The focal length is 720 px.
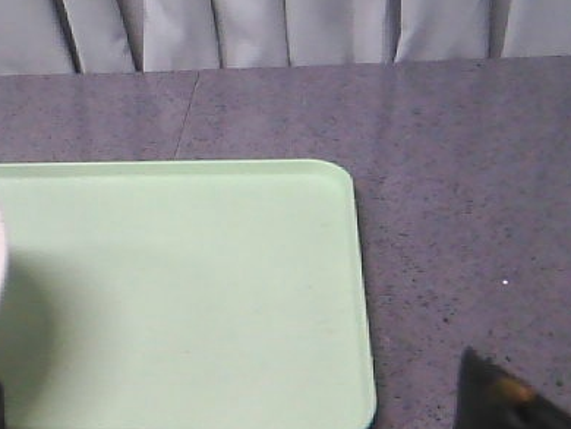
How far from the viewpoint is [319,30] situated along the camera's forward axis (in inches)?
28.58

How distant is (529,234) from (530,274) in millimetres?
41

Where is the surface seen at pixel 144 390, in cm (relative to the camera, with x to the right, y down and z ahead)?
(-7.5, 9.3, 37.7)

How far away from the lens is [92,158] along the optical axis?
591 mm

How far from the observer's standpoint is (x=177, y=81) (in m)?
0.72

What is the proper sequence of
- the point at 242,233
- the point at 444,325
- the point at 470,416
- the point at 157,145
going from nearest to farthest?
the point at 470,416
the point at 444,325
the point at 242,233
the point at 157,145

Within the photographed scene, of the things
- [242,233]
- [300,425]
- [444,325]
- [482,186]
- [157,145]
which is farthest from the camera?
[157,145]

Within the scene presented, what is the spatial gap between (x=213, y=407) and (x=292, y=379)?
0.148 feet

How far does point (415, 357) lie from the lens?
0.40 meters

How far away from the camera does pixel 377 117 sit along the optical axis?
2.079ft

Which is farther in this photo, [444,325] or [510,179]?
[510,179]

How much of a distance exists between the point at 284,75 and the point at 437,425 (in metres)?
0.43

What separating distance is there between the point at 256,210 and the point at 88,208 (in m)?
0.12

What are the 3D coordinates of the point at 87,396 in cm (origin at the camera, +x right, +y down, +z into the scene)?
(-10.5, 9.6, 37.4)

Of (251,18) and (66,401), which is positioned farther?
(251,18)

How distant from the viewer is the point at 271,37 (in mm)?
730

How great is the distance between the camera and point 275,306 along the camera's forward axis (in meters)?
0.43

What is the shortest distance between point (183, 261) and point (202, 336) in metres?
0.07

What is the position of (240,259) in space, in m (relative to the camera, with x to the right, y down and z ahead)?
(-0.029, 0.029, 0.466)

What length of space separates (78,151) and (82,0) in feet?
0.62

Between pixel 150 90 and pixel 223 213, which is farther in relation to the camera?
pixel 150 90

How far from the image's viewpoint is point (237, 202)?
519 mm

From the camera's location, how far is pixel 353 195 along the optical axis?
0.51 meters
